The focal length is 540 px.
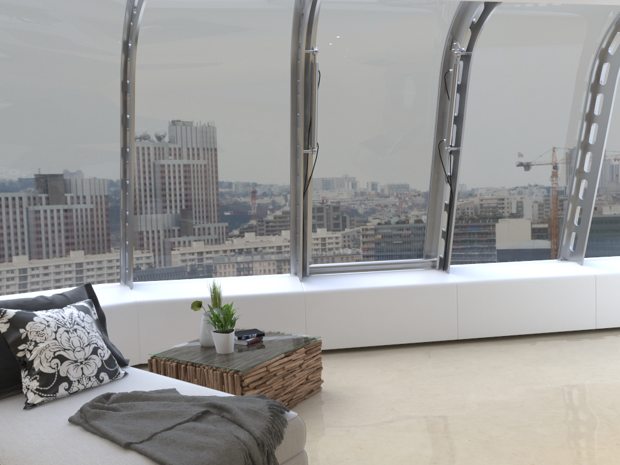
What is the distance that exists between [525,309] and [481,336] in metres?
0.55

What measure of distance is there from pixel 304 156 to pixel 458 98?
1617 mm

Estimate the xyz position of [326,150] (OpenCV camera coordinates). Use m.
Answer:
(0.16, -0.80, 5.26)

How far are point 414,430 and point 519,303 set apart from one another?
103 inches

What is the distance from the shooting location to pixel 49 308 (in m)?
3.27

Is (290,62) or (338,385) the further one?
(290,62)

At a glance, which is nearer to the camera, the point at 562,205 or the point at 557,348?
the point at 557,348

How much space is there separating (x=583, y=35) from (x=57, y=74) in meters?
4.82

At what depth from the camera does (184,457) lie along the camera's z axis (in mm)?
2153

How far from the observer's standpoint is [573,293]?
5580mm

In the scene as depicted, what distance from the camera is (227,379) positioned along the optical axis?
11.3 ft

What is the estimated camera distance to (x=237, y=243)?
5423 mm

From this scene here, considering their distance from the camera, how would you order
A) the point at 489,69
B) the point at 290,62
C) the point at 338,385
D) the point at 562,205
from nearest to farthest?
the point at 338,385 → the point at 290,62 → the point at 489,69 → the point at 562,205

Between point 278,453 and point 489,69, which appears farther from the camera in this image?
point 489,69

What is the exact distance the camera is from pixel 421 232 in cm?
571

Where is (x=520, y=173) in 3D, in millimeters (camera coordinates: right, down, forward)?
(2227, -625, 5684)

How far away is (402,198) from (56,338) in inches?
143

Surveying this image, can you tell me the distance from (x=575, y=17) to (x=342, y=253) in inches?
124

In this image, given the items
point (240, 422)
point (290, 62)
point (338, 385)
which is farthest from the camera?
point (290, 62)

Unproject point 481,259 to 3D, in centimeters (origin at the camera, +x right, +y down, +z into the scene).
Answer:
(190, 30, 595)

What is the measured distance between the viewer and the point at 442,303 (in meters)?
5.36

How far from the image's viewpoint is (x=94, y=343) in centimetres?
312

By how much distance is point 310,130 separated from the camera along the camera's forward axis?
4896mm
